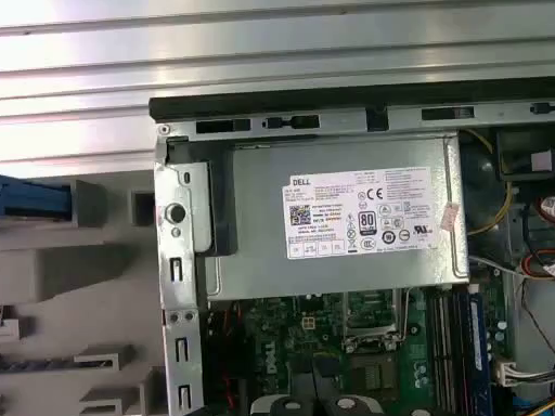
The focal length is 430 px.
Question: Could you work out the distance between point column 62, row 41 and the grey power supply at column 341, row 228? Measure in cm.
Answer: 32.2

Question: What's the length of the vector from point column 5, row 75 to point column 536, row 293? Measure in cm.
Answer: 50.8

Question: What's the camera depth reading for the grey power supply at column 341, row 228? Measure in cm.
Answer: 21.9

